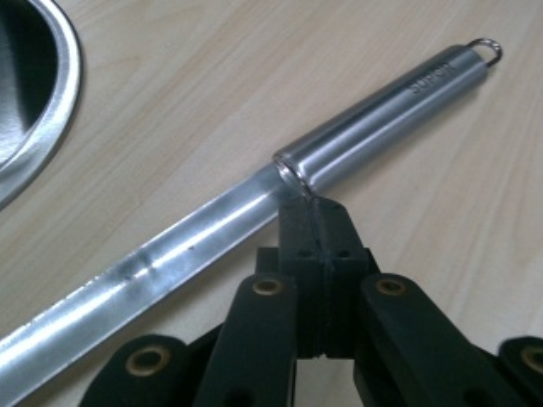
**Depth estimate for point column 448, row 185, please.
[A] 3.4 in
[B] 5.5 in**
[B]

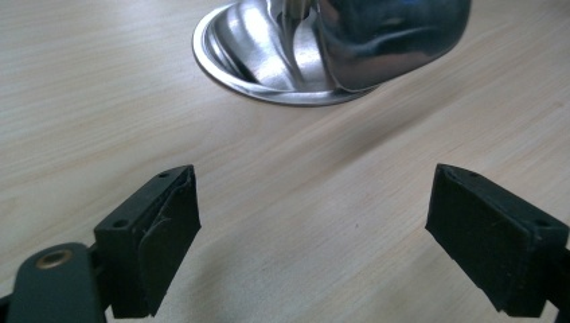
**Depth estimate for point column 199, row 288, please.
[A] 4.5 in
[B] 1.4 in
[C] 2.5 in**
[A]

